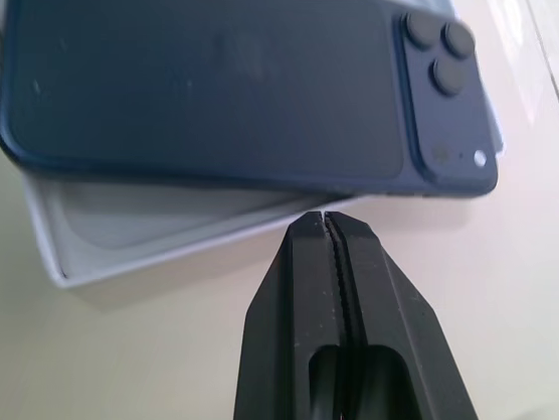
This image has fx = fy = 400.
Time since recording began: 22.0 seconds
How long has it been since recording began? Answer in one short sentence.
It has been 22.0 seconds since recording began.
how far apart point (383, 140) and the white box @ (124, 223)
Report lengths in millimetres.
88 millimeters
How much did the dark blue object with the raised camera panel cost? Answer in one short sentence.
The photo can't show what it cost.
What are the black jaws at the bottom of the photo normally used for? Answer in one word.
Gripping
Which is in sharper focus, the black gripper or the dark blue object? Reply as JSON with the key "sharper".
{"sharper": "black gripper"}
